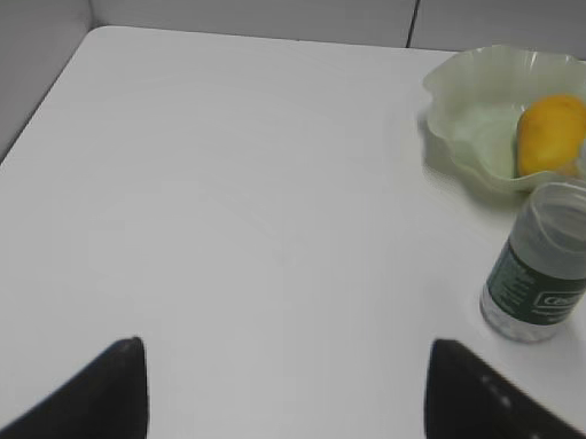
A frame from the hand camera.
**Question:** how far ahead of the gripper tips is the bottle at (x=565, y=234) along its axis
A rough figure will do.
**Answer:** Roughly 21 cm.

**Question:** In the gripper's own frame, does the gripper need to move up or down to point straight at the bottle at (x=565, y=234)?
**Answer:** Down.

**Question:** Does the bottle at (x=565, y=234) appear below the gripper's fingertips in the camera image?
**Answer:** No.

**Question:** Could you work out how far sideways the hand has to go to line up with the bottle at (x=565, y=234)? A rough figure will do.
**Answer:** Right by 17 cm.

